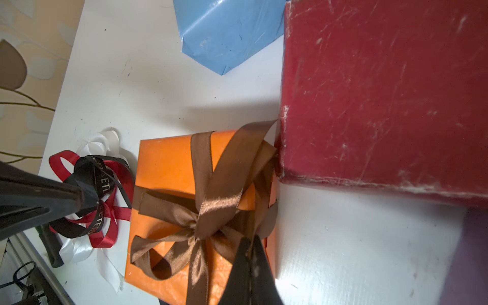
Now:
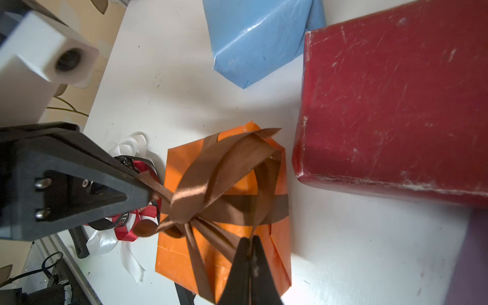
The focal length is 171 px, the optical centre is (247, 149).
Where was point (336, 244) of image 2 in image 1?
[324, 245]
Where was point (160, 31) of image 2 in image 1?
[128, 11]
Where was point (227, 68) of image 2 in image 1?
[198, 51]
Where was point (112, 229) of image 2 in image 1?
[86, 236]
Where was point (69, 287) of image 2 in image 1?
[44, 298]
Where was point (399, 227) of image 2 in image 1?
[391, 225]
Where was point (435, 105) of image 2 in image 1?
[440, 88]
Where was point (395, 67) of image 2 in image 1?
[392, 41]
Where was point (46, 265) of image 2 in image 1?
[19, 276]
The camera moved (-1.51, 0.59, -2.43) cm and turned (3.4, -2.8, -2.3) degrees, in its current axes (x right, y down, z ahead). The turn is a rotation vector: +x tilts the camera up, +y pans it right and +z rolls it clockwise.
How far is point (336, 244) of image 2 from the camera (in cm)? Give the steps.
Same point in image 1: (324, 245)
Lens distortion: small, but non-square pixels can throw off triangulation
Depth ≈ 18.2 cm
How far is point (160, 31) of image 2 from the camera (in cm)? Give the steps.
Same point in image 1: (128, 11)
Lens distortion: small, but non-square pixels can throw off triangulation
Depth ≈ 43.1 cm
